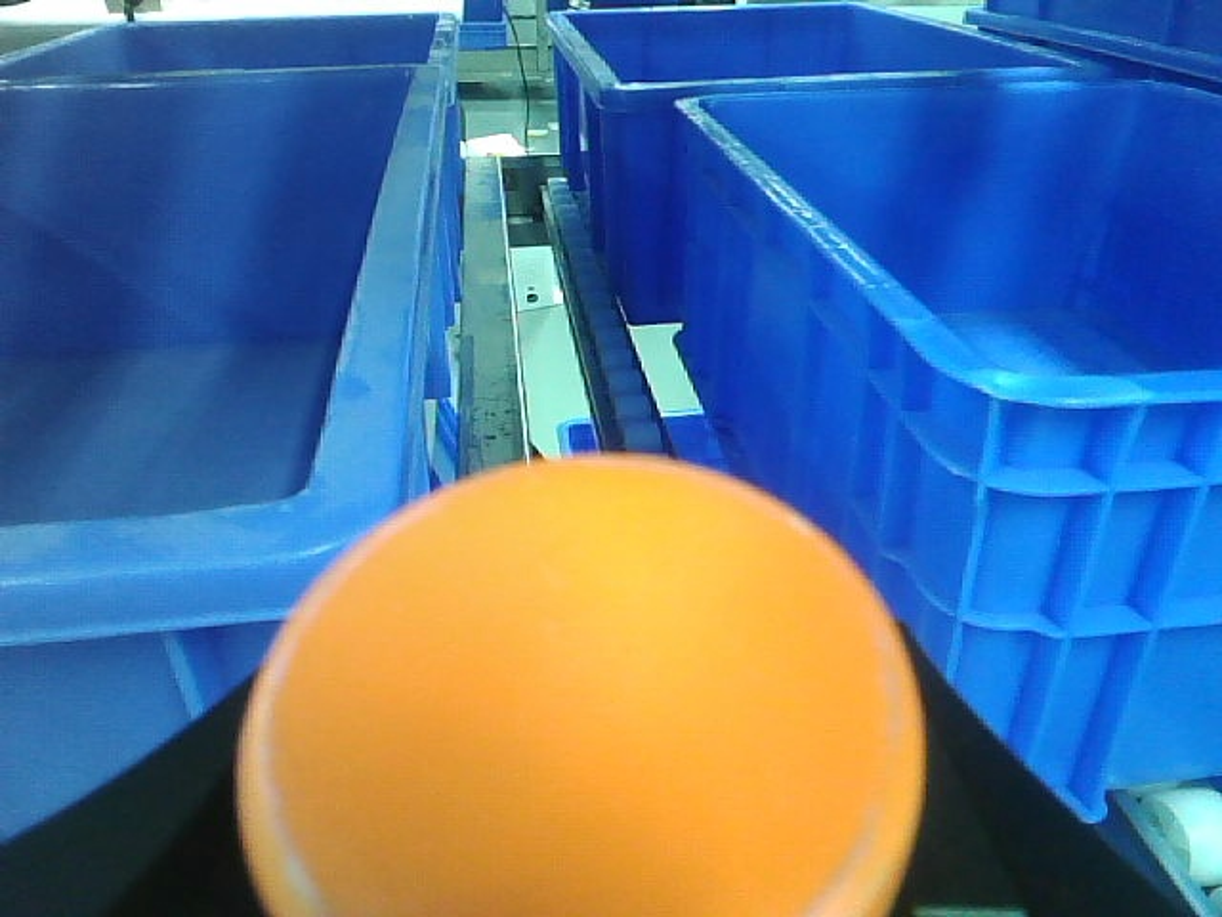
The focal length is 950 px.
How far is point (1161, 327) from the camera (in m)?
0.61
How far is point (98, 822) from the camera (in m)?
0.08
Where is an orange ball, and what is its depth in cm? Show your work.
Position in the image: (583, 688)
Opposite edges: (254, 684), (917, 684)
Size in the image = 917 - 254 = 663 px
Actual size: about 5.6 cm
Distance from the camera = focal length * actual size / size in the image = 950 * 5.6 / 663 = 8.0 cm
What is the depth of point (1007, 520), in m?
0.26
